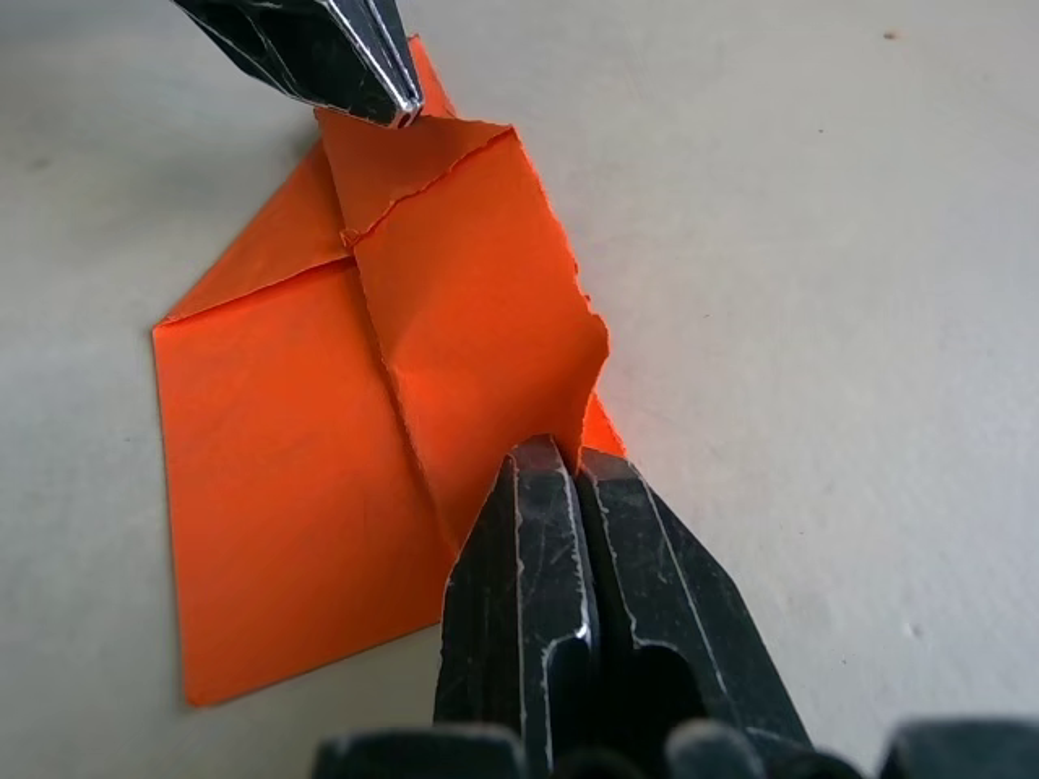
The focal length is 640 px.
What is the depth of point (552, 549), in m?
0.07
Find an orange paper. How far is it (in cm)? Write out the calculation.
Location: (395, 325)
Edge pixels: (173, 551), (549, 211)
Apparent size = √((549 − 173)² + (551 − 211)²) = 507 px
Physical size ≈ 9.0 cm
Depth = focal length × physical size ÷ apparent size = 640 × 9.0 ÷ 507 = 11.4 cm
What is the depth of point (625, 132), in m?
0.16
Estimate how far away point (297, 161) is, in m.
0.15
